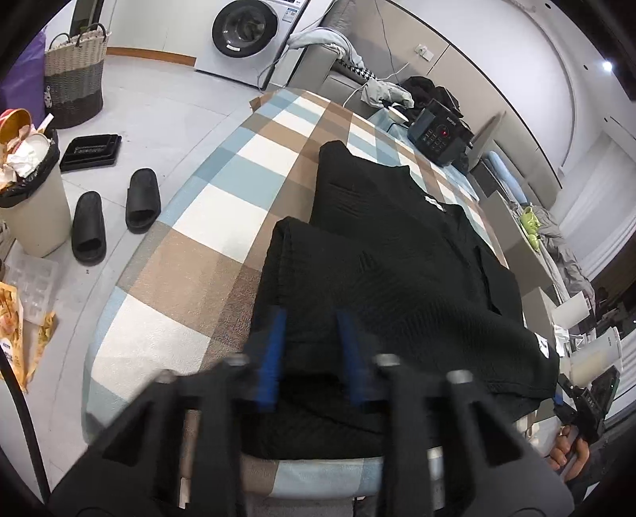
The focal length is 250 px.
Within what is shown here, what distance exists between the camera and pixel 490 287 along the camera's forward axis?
1.254 feet

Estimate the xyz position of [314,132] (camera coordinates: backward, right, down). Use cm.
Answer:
(-46.2, 0.7, -24.7)

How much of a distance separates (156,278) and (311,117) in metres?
0.479

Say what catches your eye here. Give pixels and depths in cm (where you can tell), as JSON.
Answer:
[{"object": "full bin", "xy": [29, 198]}, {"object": "dark appliance", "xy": [439, 137], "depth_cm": 104.8}, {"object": "woven basket", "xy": [75, 75]}, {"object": "washing machine", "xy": [247, 35]}, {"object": "plaid cloth", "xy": [207, 222], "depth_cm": 23.4}, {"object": "black knit garment", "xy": [397, 254], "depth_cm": 29.8}]

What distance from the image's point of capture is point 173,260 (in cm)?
19.5

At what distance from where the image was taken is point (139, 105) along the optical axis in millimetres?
1126

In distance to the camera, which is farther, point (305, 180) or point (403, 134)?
point (403, 134)

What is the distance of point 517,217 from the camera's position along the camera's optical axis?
1000 mm

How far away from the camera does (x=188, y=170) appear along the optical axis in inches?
40.47

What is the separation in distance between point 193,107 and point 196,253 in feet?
5.461

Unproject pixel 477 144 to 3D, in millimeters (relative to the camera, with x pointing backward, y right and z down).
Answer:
(-2815, 2504, -1629)

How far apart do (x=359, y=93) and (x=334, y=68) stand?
0.362 m

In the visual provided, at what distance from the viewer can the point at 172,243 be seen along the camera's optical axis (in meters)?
0.203

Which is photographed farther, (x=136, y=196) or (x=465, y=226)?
(x=136, y=196)

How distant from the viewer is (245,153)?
32.8 centimetres

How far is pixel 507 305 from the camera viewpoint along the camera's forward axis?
0.388 metres

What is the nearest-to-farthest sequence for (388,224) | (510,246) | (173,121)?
1. (388,224)
2. (510,246)
3. (173,121)

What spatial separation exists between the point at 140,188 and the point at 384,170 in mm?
880
